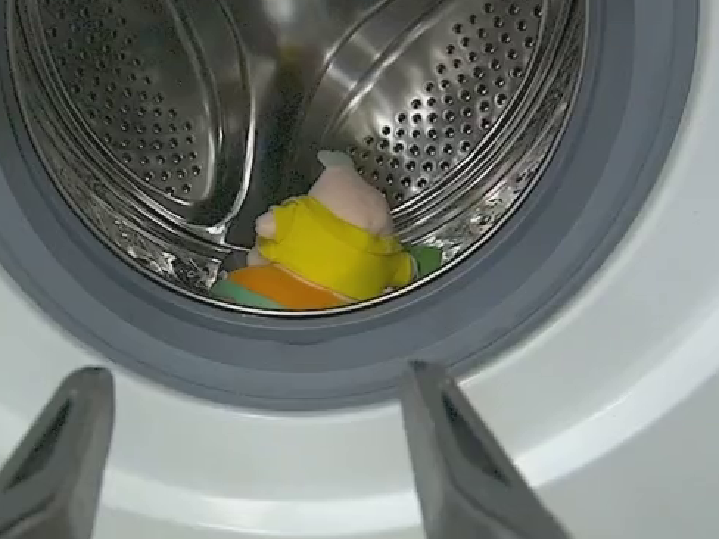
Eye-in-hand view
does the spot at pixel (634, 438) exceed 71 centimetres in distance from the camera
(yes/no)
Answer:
no
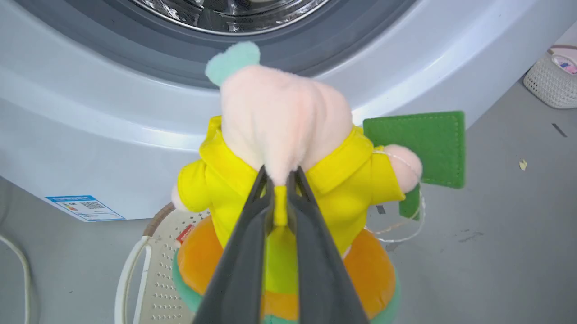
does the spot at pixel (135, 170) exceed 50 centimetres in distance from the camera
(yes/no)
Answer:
no
